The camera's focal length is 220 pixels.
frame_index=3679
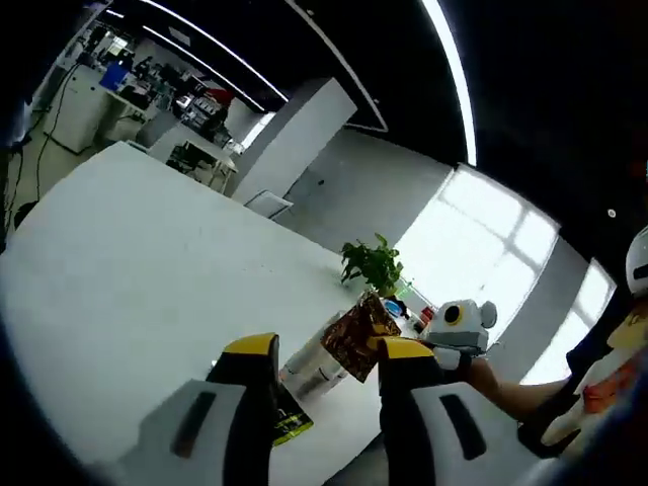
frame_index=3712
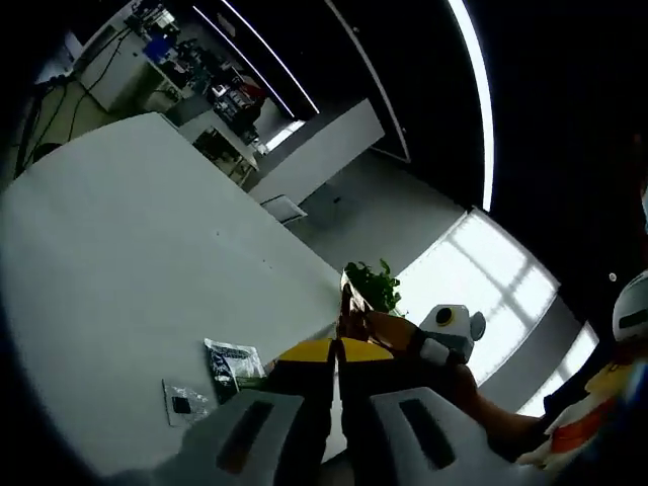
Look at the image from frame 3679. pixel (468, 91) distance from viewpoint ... 117 cm
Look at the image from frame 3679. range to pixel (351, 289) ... 115 cm
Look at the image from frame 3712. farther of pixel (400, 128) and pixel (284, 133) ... pixel (284, 133)
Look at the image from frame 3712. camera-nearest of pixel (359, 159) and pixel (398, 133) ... pixel (398, 133)
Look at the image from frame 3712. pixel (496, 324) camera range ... 174 cm
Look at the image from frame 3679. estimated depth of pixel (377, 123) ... 324 cm
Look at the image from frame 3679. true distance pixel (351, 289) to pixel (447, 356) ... 100 cm
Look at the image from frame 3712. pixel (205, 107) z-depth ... 141 cm
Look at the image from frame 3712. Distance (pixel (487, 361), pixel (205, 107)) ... 385 cm
